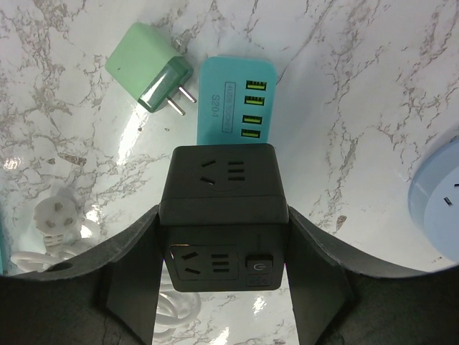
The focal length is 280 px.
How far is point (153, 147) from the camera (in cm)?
23.3
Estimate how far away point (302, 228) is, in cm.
10.8
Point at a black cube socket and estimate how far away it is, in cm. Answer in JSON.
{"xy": [224, 187], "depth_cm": 13.3}
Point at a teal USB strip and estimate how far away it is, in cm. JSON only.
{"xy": [237, 104], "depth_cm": 18.1}
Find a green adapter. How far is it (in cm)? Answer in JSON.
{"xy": [154, 75], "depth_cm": 18.3}
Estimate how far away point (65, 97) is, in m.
0.224
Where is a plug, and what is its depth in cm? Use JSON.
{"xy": [54, 215], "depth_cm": 24.5}
